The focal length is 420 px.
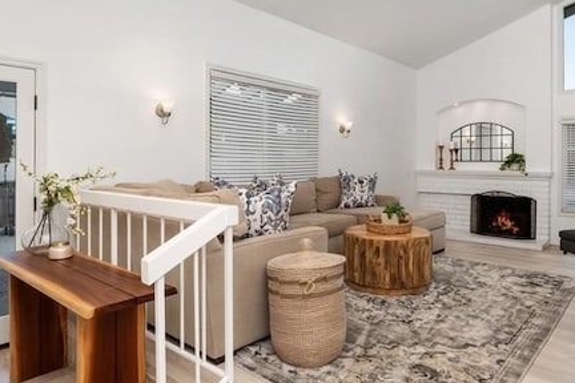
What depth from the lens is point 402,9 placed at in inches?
200

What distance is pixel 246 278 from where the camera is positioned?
272 cm

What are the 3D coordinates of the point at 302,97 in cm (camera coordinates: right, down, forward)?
(21, -124, 537)

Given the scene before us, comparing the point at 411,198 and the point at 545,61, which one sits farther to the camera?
the point at 411,198

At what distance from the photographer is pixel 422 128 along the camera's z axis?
718cm

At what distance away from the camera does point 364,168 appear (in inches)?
246

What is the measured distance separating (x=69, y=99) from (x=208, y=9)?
1.65 m

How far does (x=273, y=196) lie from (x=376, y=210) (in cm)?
234

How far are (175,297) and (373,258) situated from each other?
1711mm

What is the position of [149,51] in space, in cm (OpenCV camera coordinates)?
(-123, -127, 380)

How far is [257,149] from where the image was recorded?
16.0ft

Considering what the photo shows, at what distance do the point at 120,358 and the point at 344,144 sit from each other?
4454 millimetres

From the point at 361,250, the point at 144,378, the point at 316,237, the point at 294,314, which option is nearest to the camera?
the point at 144,378

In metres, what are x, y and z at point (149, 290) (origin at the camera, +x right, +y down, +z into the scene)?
(-0.59, 0.42, 1.91)

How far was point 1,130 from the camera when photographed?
3.09m

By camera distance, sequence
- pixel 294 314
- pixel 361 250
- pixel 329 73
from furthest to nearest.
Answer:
pixel 329 73
pixel 361 250
pixel 294 314

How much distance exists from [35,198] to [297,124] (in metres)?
3.00

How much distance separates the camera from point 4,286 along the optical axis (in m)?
3.17

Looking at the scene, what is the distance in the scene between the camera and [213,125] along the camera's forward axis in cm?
441

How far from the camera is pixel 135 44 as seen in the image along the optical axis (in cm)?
369

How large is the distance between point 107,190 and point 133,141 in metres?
0.84

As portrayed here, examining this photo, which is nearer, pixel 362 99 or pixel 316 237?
pixel 316 237

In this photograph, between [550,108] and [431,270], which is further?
[550,108]
